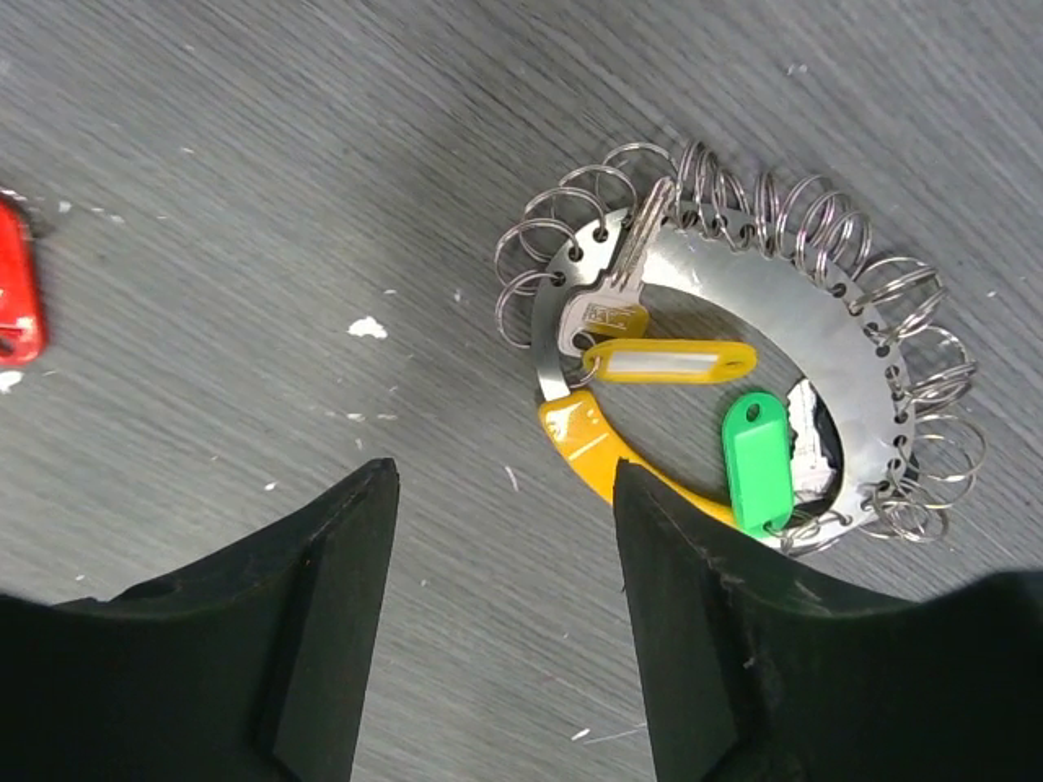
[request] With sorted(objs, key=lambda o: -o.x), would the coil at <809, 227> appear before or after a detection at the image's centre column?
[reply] Before.
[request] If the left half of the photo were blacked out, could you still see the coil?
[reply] Yes.
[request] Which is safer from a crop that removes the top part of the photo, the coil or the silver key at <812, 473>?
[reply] The silver key.
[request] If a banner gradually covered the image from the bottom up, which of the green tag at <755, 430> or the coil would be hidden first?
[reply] The green tag.
